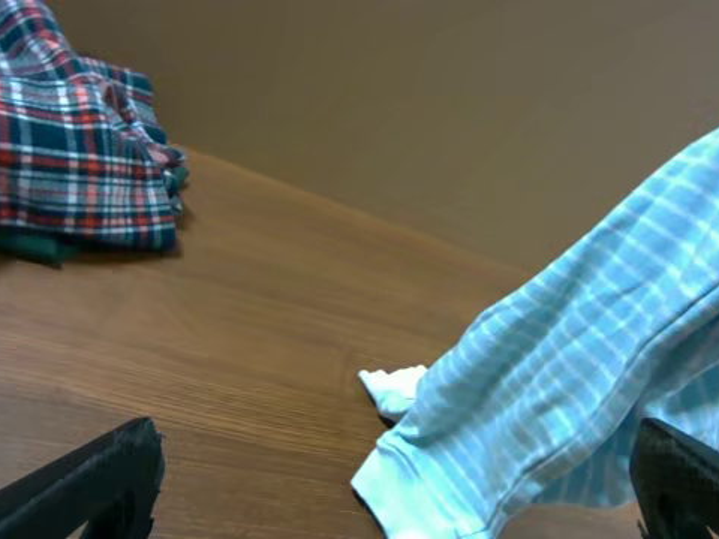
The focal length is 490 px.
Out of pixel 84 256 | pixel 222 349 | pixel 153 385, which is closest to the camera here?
pixel 153 385

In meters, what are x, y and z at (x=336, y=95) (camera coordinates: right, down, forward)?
(-0.025, -0.198, 0.555)

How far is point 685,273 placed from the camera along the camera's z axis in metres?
0.176

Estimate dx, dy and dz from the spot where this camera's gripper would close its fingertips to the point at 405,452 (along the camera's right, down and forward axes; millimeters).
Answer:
(21, 77, 197)

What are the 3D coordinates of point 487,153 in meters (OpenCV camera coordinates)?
(0.159, -0.143, 0.590)

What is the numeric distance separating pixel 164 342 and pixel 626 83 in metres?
0.553

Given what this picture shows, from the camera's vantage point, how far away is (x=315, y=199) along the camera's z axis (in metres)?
0.603

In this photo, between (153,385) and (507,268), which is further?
(507,268)

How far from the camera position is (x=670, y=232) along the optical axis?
185 millimetres

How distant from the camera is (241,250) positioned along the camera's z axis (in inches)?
17.86

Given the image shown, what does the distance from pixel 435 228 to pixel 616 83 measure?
0.907 ft

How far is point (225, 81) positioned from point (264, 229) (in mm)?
181

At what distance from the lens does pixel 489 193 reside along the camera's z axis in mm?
619

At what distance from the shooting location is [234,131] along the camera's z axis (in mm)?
577

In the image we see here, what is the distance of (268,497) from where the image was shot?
0.878 feet

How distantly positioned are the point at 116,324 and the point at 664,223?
320 millimetres

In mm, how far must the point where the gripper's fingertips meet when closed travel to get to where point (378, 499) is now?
212

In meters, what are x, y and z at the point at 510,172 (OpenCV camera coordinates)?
(0.191, -0.123, 0.603)

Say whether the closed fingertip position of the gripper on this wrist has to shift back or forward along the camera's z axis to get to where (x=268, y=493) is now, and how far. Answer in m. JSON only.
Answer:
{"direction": "forward", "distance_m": 0.175}

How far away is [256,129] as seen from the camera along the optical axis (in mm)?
576

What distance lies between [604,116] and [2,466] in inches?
24.65

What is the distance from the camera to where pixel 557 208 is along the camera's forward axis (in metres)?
0.630

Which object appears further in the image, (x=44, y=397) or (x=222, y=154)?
(x=222, y=154)

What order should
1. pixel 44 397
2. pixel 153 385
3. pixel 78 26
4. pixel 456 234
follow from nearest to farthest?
pixel 44 397, pixel 153 385, pixel 78 26, pixel 456 234

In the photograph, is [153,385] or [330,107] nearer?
[153,385]

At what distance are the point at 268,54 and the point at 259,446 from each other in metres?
0.415

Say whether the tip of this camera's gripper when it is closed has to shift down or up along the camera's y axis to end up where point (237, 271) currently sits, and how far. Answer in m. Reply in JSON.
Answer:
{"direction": "up", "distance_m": 0.032}
